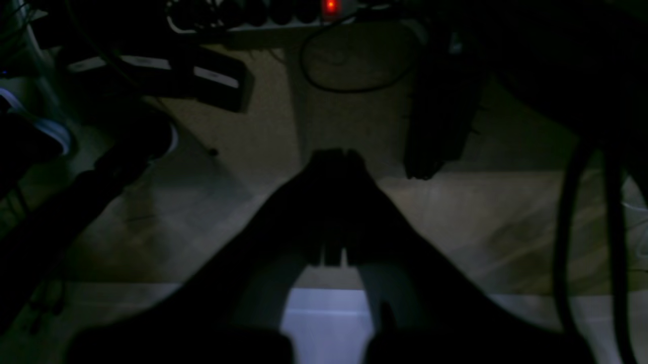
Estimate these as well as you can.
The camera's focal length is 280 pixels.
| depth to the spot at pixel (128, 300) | 117.7 centimetres |
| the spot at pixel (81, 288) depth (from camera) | 121.4 centimetres |
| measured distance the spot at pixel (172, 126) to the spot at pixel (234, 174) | 20.1 centimetres |
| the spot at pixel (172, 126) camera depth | 70.7 centimetres |
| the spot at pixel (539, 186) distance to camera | 72.4 centimetres |
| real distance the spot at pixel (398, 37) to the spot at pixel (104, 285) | 153.0 centimetres |
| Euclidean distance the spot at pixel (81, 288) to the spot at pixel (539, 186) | 179.8 centimetres |
